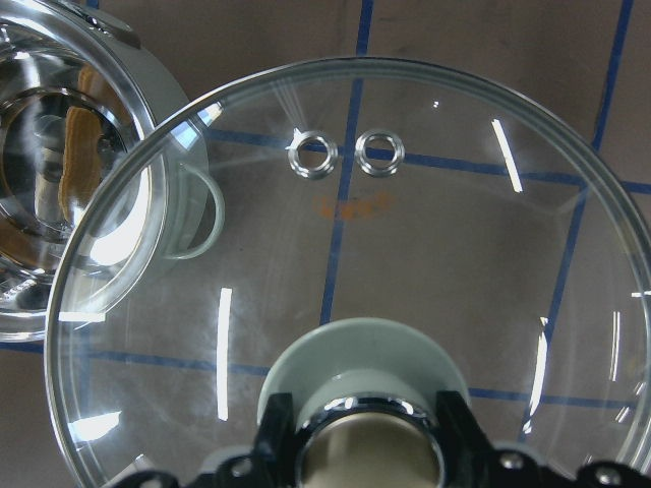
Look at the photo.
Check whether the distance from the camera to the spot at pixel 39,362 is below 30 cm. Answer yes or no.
no
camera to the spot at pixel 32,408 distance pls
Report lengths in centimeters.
~49.6 cm
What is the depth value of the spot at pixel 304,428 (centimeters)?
~12.9 cm
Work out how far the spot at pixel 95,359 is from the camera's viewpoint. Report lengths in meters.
~0.202 m
